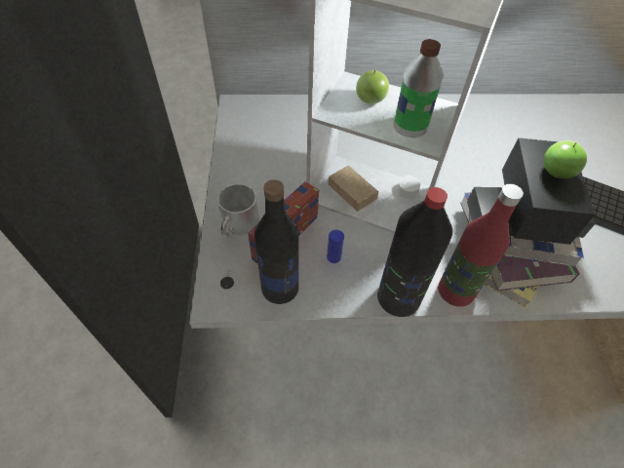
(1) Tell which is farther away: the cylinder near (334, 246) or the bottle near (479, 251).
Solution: cylinder
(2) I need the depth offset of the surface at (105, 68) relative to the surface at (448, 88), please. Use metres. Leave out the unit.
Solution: -0.386
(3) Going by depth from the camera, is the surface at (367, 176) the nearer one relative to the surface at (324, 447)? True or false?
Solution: true
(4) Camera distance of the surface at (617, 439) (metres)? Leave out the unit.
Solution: 1.357
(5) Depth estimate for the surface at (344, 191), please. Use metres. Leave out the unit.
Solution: 1.032
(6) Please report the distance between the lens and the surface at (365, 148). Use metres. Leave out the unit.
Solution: 1.168
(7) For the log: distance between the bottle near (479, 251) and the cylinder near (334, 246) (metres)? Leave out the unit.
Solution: 0.277
